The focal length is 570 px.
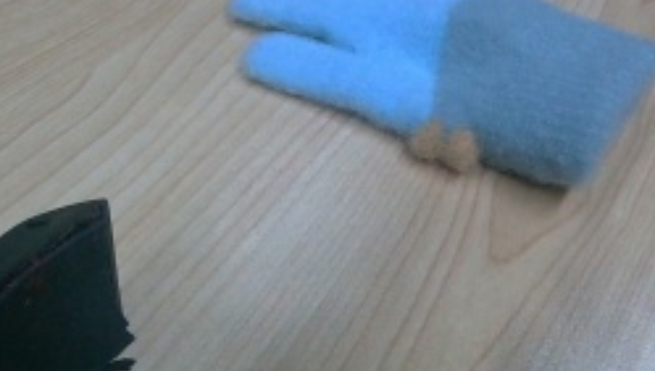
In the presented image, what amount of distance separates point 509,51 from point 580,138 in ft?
0.111

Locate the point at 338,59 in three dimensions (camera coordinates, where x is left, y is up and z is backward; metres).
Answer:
(-0.003, 0.037, -0.168)

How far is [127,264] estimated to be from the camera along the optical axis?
0.445 ft

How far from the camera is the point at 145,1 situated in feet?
0.655

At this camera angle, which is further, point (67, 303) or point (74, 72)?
point (74, 72)

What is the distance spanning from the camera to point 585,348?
122 millimetres

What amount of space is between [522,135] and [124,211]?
0.334 feet

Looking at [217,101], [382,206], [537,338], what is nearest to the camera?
[537,338]

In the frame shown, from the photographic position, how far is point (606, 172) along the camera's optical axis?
0.153 metres

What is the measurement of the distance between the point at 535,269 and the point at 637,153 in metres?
0.052

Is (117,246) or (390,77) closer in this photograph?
(117,246)

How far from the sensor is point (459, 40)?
16.2 centimetres

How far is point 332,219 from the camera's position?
0.144 meters

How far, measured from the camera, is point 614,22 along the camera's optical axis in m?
0.194

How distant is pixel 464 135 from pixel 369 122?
1.12 inches

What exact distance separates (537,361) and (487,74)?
75 mm

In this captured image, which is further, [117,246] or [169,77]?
[169,77]

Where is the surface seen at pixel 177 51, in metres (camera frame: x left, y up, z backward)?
(0.047, 0.042, -0.184)

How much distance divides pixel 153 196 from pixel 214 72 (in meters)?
0.048

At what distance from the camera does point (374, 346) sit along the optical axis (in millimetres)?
123

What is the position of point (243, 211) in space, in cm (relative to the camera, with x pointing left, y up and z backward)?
(2.1, -0.7, -14.5)

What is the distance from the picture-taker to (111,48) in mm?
184

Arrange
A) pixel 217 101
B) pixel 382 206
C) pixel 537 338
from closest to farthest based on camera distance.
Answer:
pixel 537 338
pixel 382 206
pixel 217 101
